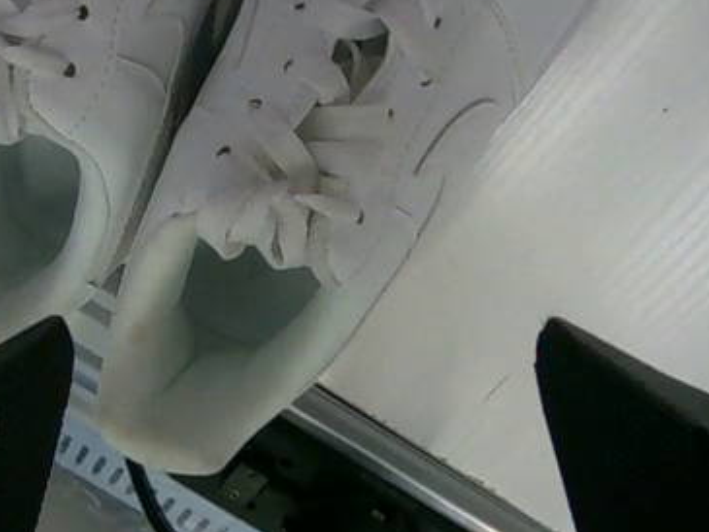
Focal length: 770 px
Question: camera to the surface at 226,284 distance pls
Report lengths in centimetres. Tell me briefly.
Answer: Maybe 27.8 centimeters.

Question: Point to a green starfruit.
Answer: I don't see any green starfruit in this image.

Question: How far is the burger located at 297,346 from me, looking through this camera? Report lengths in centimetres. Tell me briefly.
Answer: I can't find the burger in this picture.

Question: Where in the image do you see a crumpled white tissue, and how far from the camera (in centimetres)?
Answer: I don't see the crumpled white tissue anywhere in the frame.

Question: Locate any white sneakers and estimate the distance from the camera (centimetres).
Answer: 276,59, 18.2 centimeters

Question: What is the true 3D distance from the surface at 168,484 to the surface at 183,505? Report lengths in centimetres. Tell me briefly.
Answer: My estimate is 1.7 centimeters.

